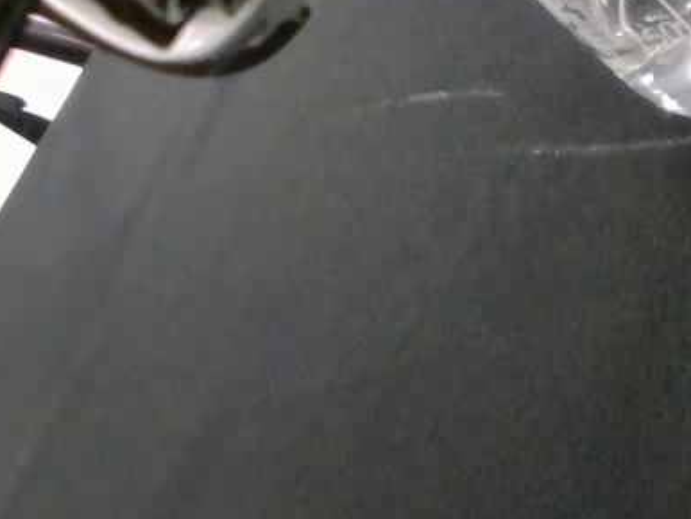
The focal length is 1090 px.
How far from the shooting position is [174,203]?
0.349m

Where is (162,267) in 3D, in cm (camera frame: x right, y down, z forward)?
(-5.3, 0.2, 32.3)

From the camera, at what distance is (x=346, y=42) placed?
30.3cm

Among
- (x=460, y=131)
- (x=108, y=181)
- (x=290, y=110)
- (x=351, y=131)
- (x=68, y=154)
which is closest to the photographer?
(x=460, y=131)

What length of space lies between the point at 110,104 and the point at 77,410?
237 mm

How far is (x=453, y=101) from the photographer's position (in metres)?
0.228

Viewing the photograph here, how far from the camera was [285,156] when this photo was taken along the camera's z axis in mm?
292

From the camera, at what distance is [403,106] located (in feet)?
0.812

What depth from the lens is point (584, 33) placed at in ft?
0.490

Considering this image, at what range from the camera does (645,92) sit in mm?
156

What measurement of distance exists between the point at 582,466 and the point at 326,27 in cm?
21.1

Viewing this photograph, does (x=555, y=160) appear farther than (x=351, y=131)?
No

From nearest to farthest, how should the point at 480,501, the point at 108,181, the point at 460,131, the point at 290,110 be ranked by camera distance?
1. the point at 480,501
2. the point at 460,131
3. the point at 290,110
4. the point at 108,181

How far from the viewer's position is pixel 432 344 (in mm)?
184

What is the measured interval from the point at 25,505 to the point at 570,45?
0.195 metres

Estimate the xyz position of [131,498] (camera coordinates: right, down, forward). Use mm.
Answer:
(-48, 54, 249)

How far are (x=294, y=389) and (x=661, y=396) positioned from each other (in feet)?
0.311

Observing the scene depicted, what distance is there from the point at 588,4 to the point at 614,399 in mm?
52

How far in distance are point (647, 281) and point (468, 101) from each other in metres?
0.084

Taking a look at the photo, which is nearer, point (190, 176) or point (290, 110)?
point (290, 110)

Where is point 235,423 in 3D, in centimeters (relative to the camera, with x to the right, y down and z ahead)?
(-2.3, 3.4, 22.7)

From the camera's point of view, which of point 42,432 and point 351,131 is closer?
point 351,131

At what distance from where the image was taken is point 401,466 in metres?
0.171
